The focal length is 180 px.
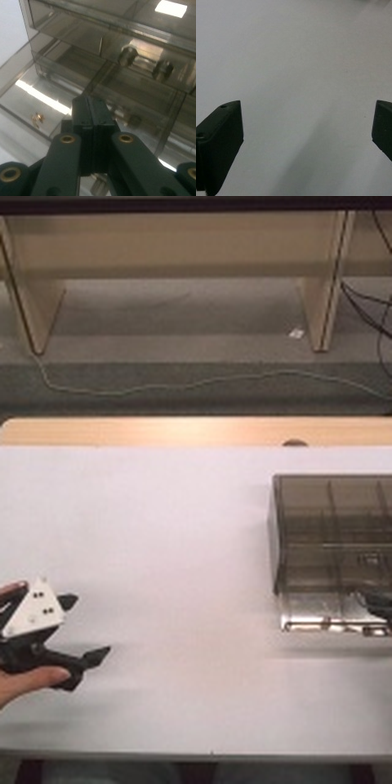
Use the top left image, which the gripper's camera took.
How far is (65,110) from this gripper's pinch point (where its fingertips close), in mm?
92

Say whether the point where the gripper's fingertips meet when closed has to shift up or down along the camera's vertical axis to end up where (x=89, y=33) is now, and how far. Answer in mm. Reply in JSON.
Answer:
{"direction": "up", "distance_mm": 57}

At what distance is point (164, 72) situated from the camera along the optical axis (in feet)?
0.403

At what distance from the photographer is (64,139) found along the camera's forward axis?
0.230 ft

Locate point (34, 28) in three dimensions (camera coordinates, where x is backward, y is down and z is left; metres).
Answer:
(-0.164, -0.067, 0.062)

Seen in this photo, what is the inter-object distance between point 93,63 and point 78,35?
100 millimetres

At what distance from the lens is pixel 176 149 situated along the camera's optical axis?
0.187m

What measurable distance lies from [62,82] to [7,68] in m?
0.082

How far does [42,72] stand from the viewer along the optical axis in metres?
0.228

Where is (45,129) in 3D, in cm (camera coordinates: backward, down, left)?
(-18.3, 3.4, 5.6)

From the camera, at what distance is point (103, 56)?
147 mm

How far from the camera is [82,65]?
24.1 cm

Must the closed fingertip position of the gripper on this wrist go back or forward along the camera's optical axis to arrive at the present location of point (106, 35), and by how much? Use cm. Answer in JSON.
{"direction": "forward", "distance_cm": 1.9}

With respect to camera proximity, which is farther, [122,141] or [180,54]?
[180,54]

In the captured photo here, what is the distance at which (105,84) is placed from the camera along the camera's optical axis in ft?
0.748

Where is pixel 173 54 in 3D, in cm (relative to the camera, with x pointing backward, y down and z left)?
(-12.0, -2.8, -4.7)

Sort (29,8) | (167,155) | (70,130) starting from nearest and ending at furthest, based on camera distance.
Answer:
(70,130)
(29,8)
(167,155)

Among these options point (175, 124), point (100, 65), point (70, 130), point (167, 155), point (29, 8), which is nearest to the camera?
point (70, 130)

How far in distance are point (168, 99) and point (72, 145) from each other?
18.1 cm

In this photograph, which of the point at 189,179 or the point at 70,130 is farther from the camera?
the point at 70,130

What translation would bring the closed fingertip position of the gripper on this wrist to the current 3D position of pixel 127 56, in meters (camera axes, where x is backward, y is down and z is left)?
(-0.014, -0.035, -0.028)

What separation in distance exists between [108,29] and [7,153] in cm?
14.6

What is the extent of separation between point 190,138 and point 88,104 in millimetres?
148

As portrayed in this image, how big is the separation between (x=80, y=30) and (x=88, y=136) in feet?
0.317

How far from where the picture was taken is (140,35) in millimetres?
120

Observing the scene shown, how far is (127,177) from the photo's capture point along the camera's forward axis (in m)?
0.058

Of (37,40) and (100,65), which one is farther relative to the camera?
(100,65)
